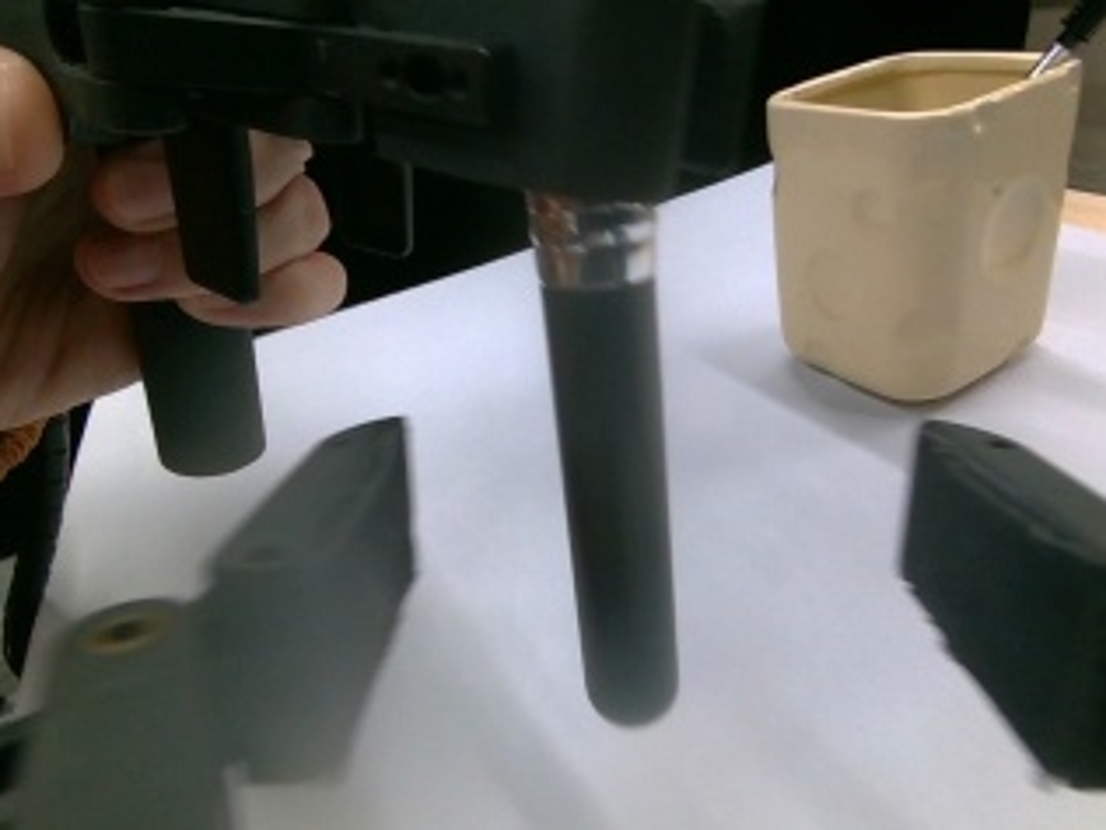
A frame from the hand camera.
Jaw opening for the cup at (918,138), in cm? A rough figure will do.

10 cm

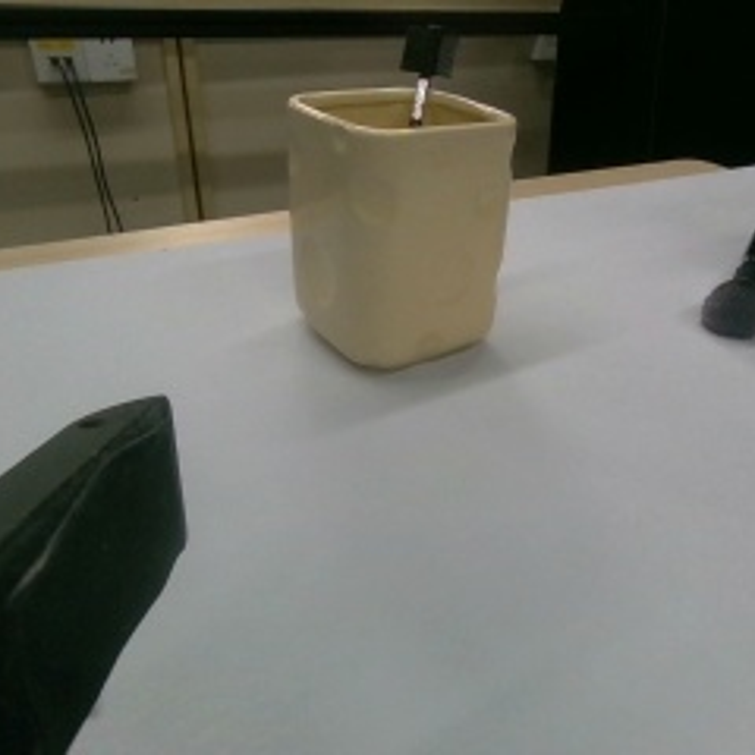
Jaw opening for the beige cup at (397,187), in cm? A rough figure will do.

9 cm

